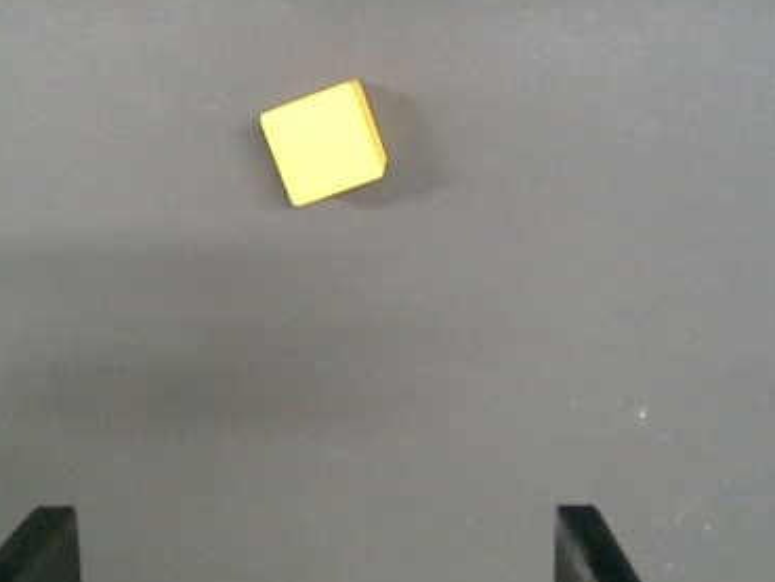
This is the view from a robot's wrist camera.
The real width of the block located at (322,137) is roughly 5.3 cm.
